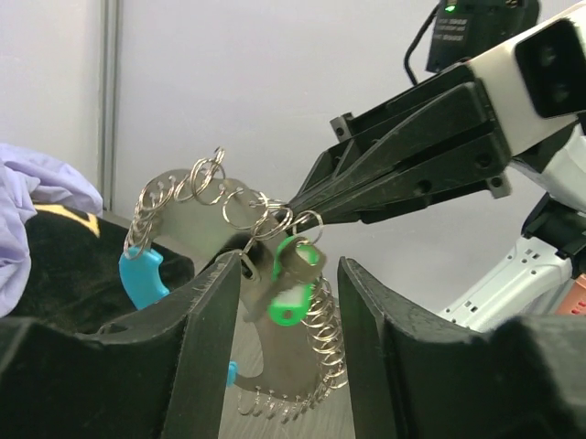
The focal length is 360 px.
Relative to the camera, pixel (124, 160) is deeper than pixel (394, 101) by 26 in.
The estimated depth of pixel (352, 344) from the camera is 5 in.
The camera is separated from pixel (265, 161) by 31 in.
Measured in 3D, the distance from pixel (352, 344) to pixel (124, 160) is 35 in.
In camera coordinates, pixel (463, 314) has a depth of 18 in.
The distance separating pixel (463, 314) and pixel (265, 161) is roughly 19 in.
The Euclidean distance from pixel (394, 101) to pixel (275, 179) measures 23 in.
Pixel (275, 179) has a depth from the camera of 31 in.
